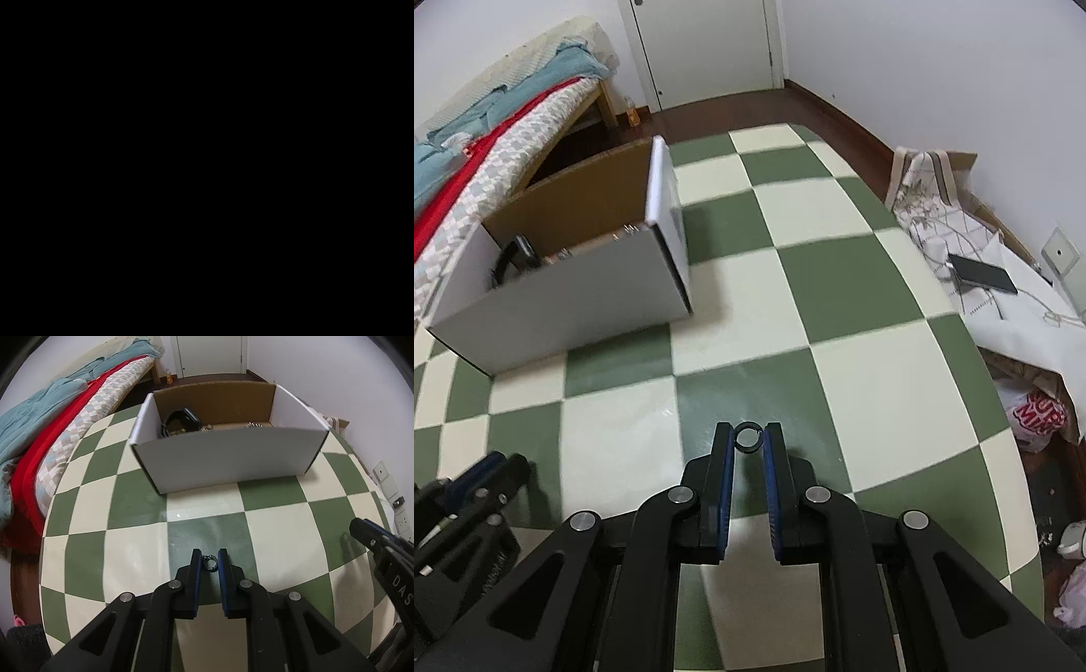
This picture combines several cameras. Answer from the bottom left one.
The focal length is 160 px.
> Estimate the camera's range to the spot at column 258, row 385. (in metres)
0.160 m
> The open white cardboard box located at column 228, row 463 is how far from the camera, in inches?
5.4 in
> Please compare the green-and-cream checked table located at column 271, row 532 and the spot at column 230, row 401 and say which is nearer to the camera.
the green-and-cream checked table located at column 271, row 532
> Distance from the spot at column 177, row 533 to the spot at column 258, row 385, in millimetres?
218 mm
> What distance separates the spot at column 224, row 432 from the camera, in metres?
0.106 m
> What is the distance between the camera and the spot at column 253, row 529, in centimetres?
14.2 cm
